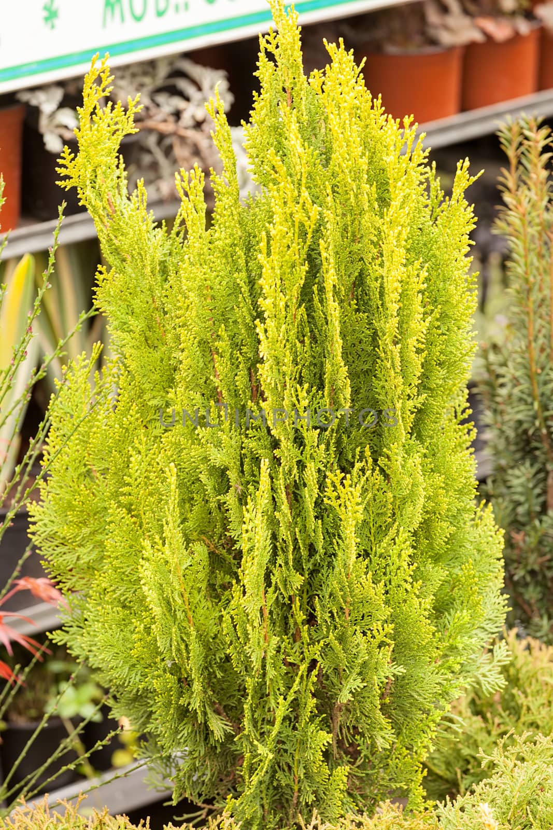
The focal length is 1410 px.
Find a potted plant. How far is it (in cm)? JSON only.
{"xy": [299, 501], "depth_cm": 113.0}
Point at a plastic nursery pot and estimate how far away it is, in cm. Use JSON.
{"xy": [416, 81], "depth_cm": 180.6}
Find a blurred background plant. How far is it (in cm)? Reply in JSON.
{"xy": [156, 122], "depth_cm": 161.5}
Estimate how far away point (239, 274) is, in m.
1.11
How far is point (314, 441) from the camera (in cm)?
110.6
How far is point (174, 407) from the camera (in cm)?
115.5
